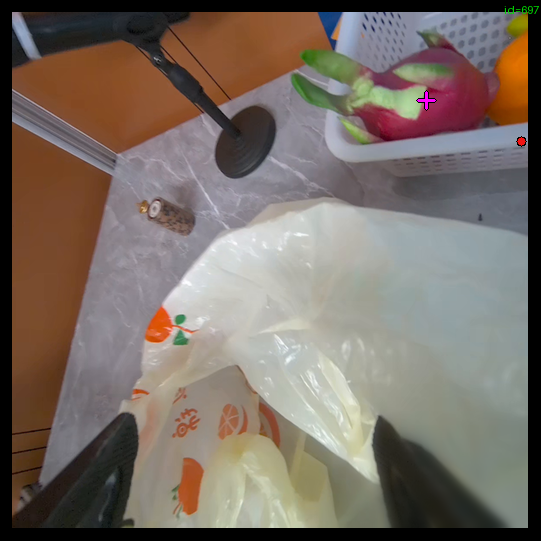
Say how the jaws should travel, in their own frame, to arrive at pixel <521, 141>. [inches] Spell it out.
Right seven inches, then up three inches, then forward five inches
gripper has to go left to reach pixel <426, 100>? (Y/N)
N
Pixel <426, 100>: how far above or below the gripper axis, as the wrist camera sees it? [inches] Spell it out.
Up four inches
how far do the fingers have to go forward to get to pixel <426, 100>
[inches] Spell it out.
Seven inches
